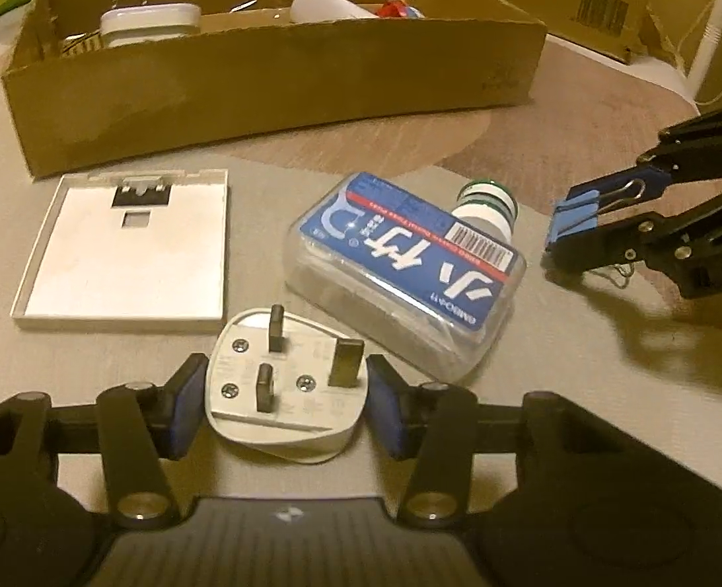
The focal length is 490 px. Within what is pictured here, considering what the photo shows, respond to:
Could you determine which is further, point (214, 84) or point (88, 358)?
point (214, 84)

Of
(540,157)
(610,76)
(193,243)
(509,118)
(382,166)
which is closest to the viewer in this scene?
(193,243)

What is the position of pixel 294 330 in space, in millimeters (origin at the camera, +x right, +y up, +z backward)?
(-21, -12, -157)

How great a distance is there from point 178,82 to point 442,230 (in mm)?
144

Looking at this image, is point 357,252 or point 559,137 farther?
point 559,137

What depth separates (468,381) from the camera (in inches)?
7.20

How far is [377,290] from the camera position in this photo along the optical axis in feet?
0.550

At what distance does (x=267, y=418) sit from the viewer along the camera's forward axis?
134 mm

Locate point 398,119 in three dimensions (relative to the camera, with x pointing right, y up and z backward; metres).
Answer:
(0.025, 0.106, -0.291)

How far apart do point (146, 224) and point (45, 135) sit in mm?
74

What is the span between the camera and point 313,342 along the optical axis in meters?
0.151

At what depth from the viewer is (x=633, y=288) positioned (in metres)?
0.229

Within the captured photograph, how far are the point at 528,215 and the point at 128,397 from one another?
221mm

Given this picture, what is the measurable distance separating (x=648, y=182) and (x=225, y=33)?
21.7 cm

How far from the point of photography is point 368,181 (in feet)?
0.660

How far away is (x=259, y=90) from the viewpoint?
0.771 ft

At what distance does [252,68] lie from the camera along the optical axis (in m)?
0.223

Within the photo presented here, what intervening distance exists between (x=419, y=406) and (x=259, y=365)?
4.8 centimetres

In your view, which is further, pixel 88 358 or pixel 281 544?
pixel 88 358

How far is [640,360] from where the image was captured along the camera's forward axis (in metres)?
0.199

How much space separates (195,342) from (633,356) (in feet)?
0.619

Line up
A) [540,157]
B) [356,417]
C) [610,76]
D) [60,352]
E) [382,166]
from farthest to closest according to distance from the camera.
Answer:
1. [610,76]
2. [540,157]
3. [382,166]
4. [60,352]
5. [356,417]

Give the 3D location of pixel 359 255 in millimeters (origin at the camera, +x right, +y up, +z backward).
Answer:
(-1, 13, -173)
